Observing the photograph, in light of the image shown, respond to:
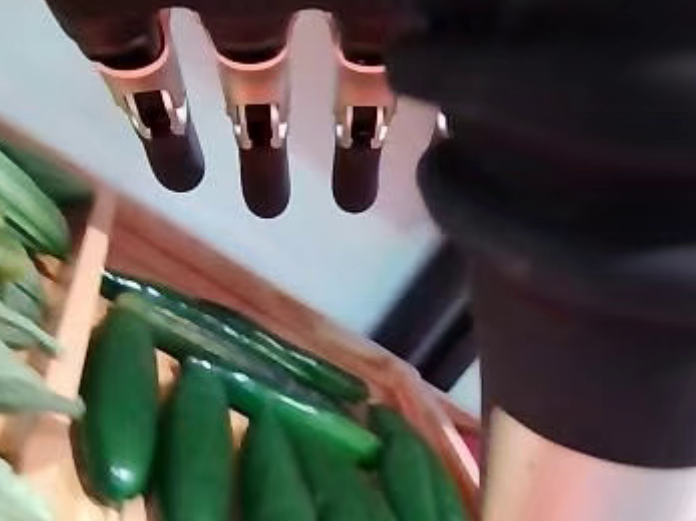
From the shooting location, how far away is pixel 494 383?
0.076 m

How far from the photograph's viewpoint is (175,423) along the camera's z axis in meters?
0.356

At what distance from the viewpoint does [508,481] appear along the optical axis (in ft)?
0.263

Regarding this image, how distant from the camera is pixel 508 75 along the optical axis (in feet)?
0.183

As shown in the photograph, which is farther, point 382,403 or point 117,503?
point 382,403

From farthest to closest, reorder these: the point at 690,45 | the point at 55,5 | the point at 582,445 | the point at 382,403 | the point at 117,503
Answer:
the point at 382,403 > the point at 117,503 > the point at 55,5 > the point at 582,445 > the point at 690,45

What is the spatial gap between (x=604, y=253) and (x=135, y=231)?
1.705ft

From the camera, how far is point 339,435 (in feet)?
1.466

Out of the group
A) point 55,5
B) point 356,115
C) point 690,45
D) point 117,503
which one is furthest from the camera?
point 117,503

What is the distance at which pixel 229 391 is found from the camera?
42.8 cm

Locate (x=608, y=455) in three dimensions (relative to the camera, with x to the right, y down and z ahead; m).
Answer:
(0.031, 0.023, 0.069)

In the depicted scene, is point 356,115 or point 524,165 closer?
point 524,165

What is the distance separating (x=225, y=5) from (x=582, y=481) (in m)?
0.078

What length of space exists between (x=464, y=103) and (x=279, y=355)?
452 millimetres

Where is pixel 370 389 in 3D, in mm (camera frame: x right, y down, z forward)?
(22, 125, 576)

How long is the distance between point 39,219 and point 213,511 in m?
0.223

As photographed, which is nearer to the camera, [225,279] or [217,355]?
[217,355]

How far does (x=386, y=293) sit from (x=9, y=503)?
600mm

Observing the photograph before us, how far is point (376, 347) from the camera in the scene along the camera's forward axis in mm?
633

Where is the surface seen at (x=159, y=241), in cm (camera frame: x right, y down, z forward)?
(-16.7, -1.6, 54.3)

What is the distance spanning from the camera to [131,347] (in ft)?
1.243

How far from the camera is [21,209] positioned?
38.3 centimetres
